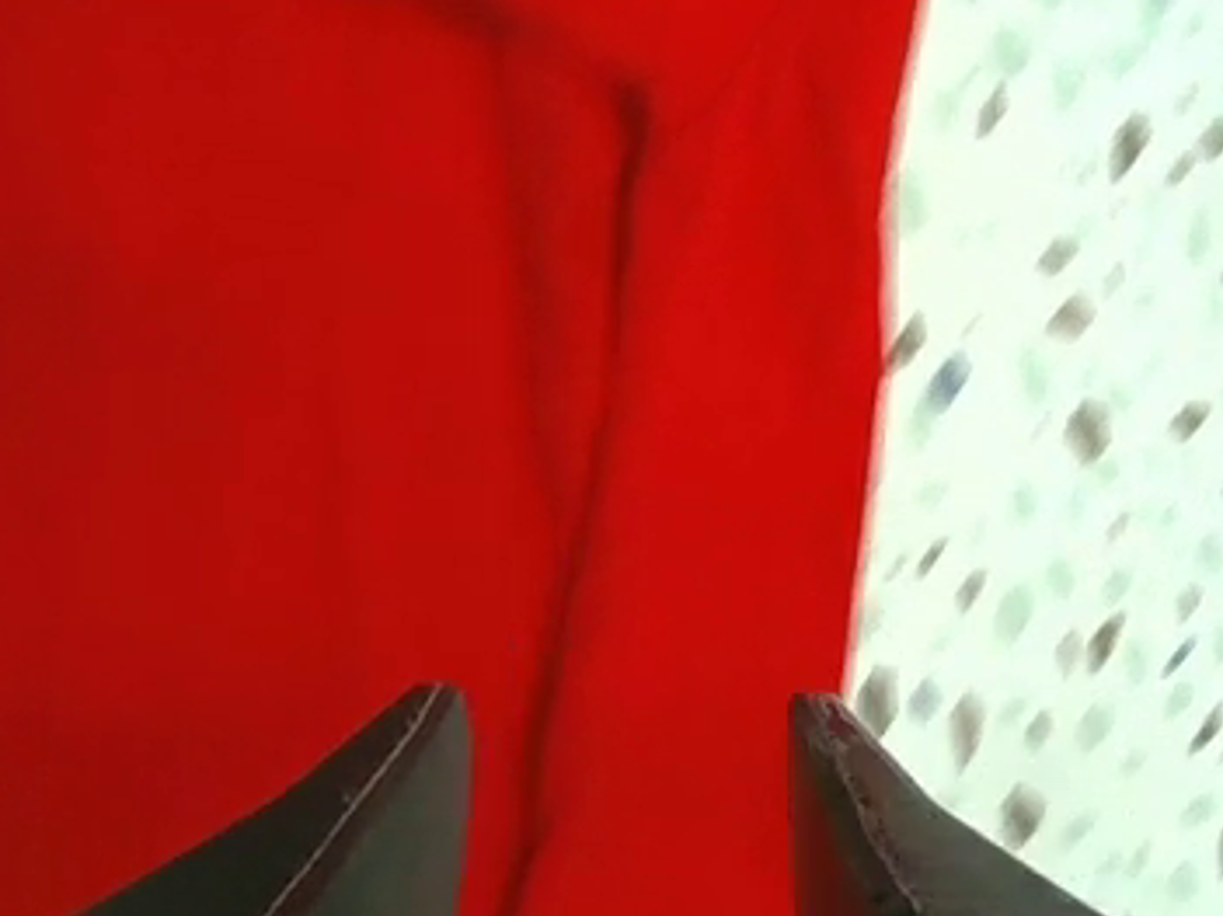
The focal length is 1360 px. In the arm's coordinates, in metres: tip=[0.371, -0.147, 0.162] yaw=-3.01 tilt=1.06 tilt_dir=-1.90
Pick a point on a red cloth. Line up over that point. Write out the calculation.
Red cloth: at (433, 12)
Going straight down, the gripper lands at: (187, 656)
Gap right in the image ≈ 0.047 m
Gap up in the image ≈ 0.137 m
Image right, in the arm's axes = (cos(yaw), sin(yaw)) = (cos(-3.01), sin(-3.01)) = (-0.991, -0.131)
Image up, in the arm's axes = (-sin(yaw), cos(yaw)) = (0.131, -0.991)
Move = gap right × image right + gap up × image up = 0.047 × (-0.991, -0.131) + 0.137 × (0.131, -0.991) = (-0.029, -0.142) m
Target = tip + move = (0.371, -0.147) + (-0.029, -0.142) = (0.342, -0.289) m
Distance to move = √((-0.029)² + (-0.142)²) = 0.145 m
Lined up already (within 0.02 m)? 0.145 ≥ 0.02, so no
